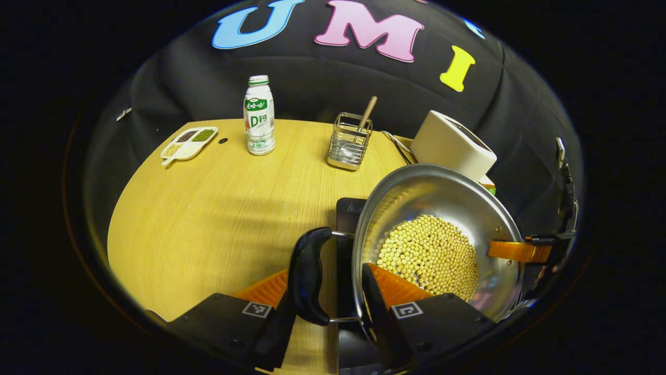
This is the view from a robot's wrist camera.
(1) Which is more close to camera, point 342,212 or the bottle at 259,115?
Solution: point 342,212
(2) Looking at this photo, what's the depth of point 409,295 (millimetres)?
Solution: 81 mm
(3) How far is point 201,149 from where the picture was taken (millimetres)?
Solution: 332 mm
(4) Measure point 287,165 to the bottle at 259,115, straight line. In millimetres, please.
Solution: 133 mm
